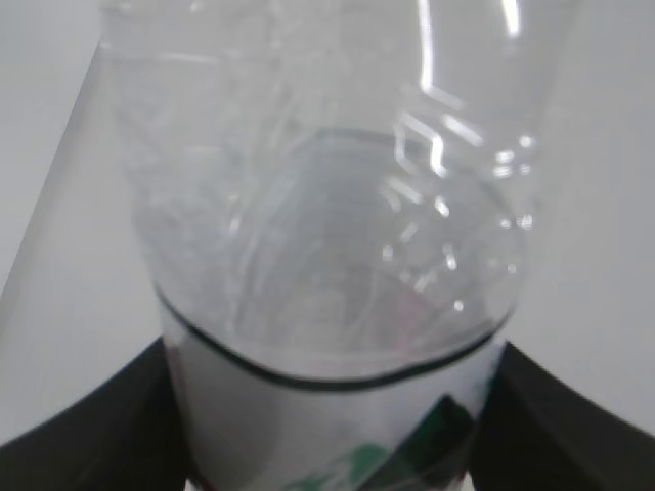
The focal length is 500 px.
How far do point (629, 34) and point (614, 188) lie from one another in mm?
104

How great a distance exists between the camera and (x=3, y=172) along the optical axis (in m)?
0.378

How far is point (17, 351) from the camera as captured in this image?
0.319 meters

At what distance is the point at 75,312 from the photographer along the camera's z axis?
321 millimetres

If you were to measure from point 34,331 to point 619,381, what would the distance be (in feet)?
1.121

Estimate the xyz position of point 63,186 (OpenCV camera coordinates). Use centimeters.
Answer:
(-18.7, -2.9, 35.7)

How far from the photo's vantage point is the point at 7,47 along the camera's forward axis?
38.0 centimetres

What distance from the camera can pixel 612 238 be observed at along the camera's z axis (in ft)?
0.924

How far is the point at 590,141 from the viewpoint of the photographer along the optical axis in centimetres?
30.2

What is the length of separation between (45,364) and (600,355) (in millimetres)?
321

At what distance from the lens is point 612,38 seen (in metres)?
0.314

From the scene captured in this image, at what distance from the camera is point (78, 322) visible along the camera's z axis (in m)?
0.318

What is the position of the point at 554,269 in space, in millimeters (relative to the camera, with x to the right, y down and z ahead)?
(126, 23, 284)

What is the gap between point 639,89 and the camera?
0.993 ft

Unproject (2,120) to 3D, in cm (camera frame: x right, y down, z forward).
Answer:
(-24.7, -8.1, 38.2)
